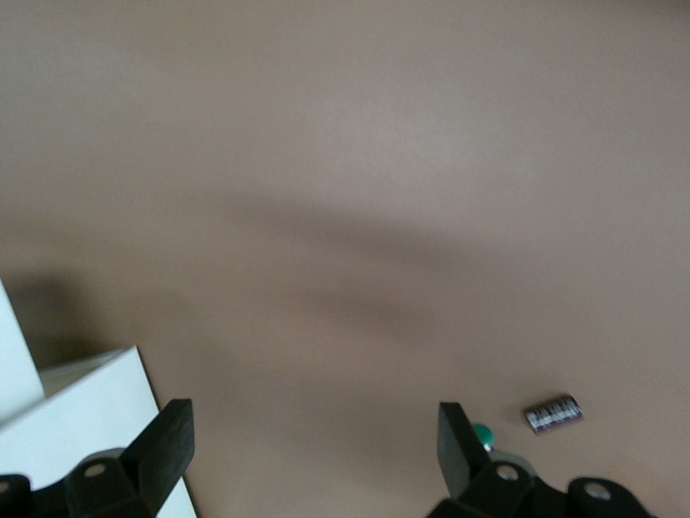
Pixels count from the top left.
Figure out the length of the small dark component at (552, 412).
6.5 centimetres.
